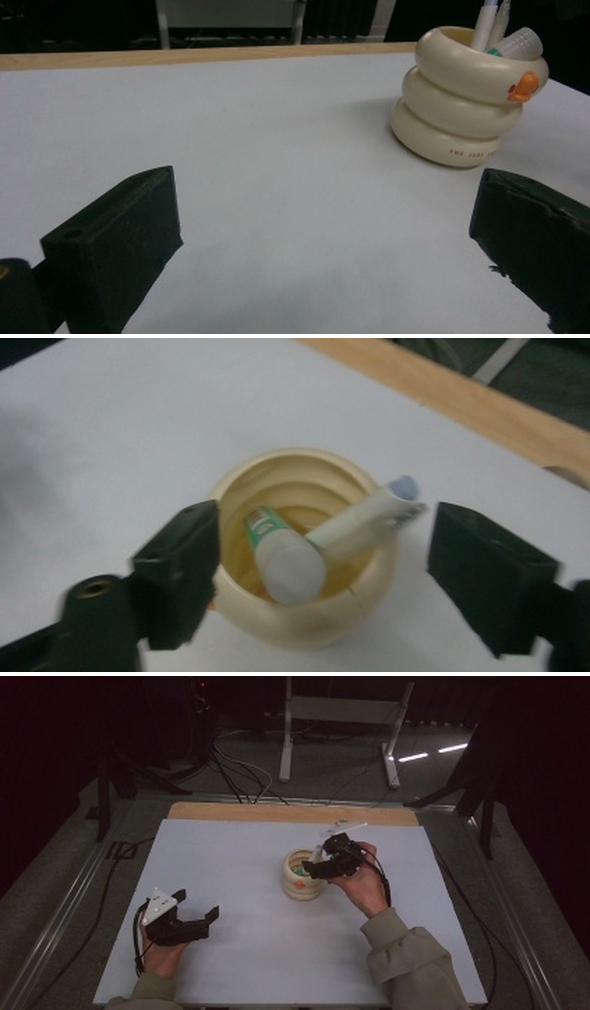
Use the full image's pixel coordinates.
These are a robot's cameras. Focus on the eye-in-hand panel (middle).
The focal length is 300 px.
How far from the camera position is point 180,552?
0.222ft

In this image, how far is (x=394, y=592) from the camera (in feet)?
0.726

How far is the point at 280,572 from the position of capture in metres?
0.121

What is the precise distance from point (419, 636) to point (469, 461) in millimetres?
166

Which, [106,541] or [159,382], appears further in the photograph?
[159,382]

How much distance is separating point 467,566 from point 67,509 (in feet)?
0.993

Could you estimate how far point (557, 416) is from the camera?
1126 millimetres

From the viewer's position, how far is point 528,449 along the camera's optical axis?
1.005 ft

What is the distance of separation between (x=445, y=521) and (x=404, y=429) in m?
0.233

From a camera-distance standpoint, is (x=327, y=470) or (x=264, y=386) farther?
(x=264, y=386)

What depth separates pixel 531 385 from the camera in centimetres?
121.4

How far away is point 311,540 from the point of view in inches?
6.01

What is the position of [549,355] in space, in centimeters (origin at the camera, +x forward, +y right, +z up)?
(129.4, 109.3, 64.2)

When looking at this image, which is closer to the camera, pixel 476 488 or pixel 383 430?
pixel 476 488

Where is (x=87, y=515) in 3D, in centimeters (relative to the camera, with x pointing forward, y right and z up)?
(25.7, -17.7, -0.9)

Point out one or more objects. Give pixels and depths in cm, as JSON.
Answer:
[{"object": "green-banded tube", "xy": [278, 554], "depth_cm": 12.1}, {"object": "pot", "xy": [307, 616], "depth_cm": 12.2}, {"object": "white pen", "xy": [369, 521], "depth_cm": 13.2}]

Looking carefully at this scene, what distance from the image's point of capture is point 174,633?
6.8 centimetres

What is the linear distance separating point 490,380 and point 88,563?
56.70 inches
